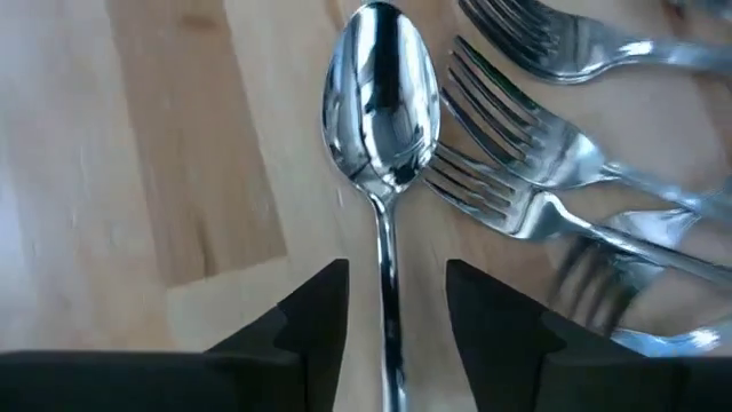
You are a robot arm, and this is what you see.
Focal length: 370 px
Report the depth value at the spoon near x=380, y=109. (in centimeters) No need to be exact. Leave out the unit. 11
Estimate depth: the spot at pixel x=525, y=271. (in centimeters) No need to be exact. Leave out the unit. 13
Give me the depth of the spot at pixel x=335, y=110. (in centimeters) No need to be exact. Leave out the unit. 12
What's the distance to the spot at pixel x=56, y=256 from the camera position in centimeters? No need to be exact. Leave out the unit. 13
